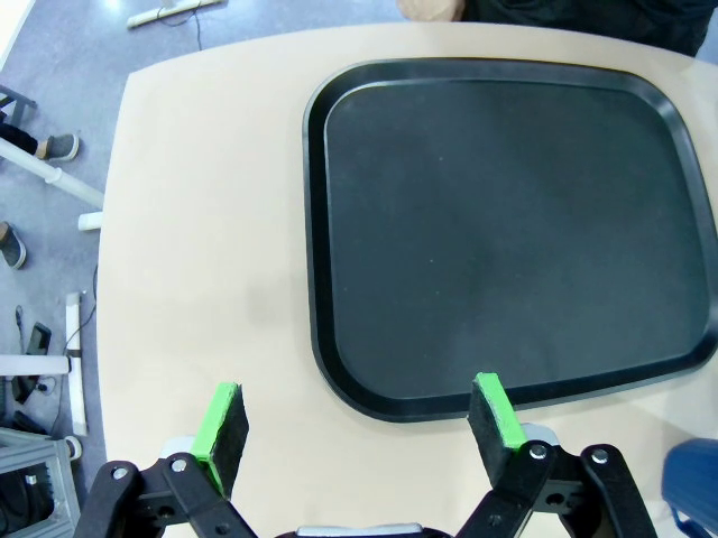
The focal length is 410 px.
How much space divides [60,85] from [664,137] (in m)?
2.198

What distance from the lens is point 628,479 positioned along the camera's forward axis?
0.076 metres

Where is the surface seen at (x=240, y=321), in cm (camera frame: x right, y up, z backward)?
(-8.2, -3.2, -27.5)

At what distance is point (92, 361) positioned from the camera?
1163 millimetres

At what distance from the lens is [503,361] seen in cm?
25.8

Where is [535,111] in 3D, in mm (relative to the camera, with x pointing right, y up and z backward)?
(143, 133, -287)

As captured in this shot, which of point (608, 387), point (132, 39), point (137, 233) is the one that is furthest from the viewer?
point (132, 39)

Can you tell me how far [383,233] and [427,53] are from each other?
16.7 cm

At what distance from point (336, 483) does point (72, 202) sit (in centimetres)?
155.6

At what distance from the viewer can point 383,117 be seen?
11.48 inches

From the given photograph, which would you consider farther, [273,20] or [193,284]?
[273,20]

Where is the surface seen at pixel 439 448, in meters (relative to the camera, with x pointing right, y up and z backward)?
(0.055, -0.117, -0.254)

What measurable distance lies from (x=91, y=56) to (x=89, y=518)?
2.128 m

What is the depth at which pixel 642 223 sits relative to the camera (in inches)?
10.54

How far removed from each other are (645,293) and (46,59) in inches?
98.99

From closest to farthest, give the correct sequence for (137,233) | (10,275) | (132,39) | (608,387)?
(608,387) < (137,233) < (10,275) < (132,39)

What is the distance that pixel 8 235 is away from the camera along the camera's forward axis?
116.5 centimetres

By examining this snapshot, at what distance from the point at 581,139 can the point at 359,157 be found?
0.182 metres

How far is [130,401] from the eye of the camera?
269 millimetres

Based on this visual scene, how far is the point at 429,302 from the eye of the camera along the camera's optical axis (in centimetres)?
26.7

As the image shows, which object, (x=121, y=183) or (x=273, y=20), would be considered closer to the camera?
(x=121, y=183)

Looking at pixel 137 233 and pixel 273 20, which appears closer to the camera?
pixel 137 233

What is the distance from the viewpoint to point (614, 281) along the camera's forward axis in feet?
0.859
